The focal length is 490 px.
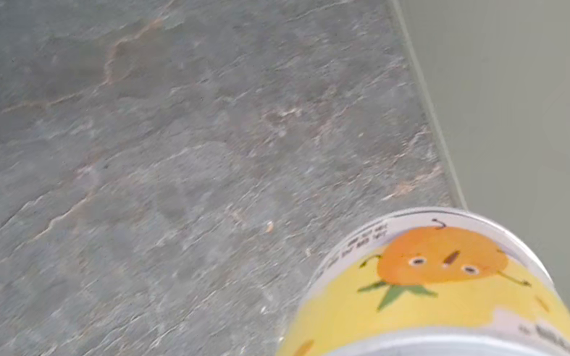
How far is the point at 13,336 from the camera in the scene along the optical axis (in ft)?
1.395

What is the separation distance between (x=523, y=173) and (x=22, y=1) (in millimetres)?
451

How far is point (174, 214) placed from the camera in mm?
454

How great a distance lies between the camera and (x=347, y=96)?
496 millimetres

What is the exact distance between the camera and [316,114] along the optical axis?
48.8cm

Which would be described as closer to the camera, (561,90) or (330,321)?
(330,321)

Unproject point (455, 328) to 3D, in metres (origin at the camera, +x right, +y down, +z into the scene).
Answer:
(0.024, 0.020, 0.064)

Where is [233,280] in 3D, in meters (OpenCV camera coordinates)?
(-0.037, 0.080, 0.439)

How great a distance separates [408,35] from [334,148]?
0.141m

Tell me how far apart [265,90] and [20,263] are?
0.227 meters

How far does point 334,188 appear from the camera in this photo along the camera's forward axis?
18.35 inches

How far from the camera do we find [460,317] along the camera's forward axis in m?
0.067

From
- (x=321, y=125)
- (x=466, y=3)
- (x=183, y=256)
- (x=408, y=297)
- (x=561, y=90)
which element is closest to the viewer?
(x=408, y=297)

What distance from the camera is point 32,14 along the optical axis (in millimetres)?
505

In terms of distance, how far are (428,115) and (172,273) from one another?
0.271 meters

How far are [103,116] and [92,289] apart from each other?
0.446 ft

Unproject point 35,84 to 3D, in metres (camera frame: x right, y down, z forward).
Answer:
(-0.194, -0.073, 0.485)

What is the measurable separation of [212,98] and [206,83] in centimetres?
1.5

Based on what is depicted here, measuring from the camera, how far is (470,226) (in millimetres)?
109

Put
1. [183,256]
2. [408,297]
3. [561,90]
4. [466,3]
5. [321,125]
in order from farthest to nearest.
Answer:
[321,125]
[183,256]
[466,3]
[561,90]
[408,297]

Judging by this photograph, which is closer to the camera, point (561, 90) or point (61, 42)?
point (561, 90)

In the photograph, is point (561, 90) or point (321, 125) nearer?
point (561, 90)

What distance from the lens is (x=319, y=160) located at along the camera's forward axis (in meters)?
0.474
